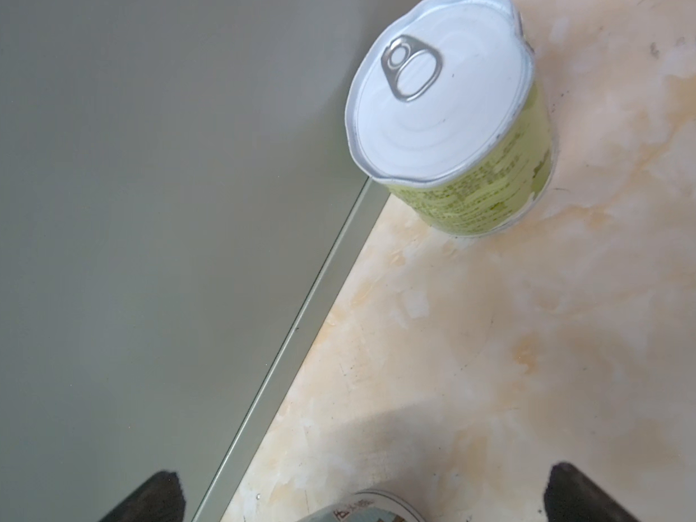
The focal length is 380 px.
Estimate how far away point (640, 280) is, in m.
0.145
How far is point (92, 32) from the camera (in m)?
0.100
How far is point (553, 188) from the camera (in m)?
0.169
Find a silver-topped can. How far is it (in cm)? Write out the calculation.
Pixel: (446, 114)
Edges: (349, 145), (541, 92)
Size in the image = √((541 - 349)² + (145 - 92)²) = 199 px
Real size ≈ 7.3 cm
Distance = focal length × real size / size in the image = 380 × 7.3 / 199 = 13.9 cm
